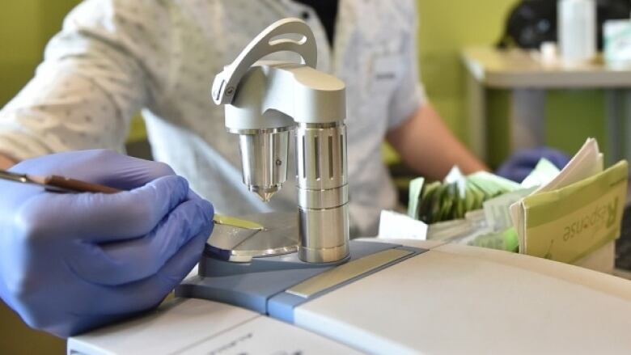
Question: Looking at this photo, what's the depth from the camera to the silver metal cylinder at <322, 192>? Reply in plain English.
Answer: Relative to the camera, the silver metal cylinder at <322, 192> sits at a depth of 33.7 inches.

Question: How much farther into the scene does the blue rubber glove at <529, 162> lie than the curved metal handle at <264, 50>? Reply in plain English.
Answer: Depth-wise, the blue rubber glove at <529, 162> exceeds the curved metal handle at <264, 50> by 22.1 inches.

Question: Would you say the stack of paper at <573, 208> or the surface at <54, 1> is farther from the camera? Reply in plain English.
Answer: Between the stack of paper at <573, 208> and the surface at <54, 1>, the object deeper in the scene is the surface at <54, 1>.

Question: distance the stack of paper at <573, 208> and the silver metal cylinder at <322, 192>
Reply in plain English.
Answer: Taking depth into account, the stack of paper at <573, 208> and the silver metal cylinder at <322, 192> are 9.7 inches apart.

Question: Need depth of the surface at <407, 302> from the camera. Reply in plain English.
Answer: The distance between the lens and the surface at <407, 302> is 31.9 inches.

